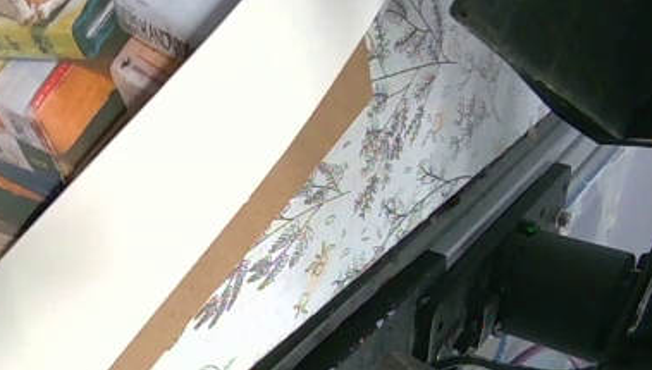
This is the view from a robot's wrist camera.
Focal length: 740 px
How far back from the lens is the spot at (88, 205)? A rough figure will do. 167 millimetres or so.
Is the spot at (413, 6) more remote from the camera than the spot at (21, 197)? yes
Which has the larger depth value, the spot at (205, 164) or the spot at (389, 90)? The spot at (389, 90) sits farther back.
